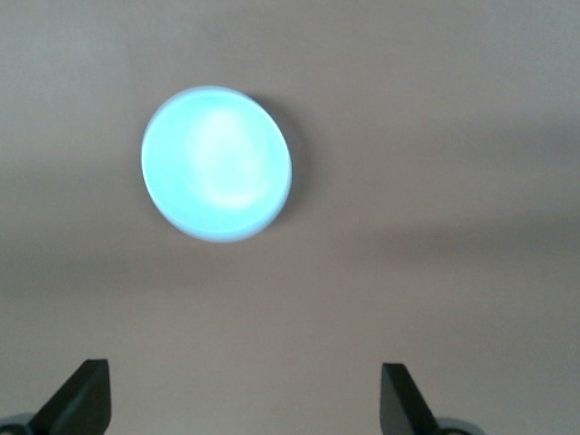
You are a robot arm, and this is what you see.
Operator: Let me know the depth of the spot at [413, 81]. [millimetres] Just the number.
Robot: 376
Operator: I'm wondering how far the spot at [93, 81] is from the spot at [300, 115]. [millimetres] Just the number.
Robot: 183
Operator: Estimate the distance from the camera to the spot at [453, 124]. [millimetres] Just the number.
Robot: 384
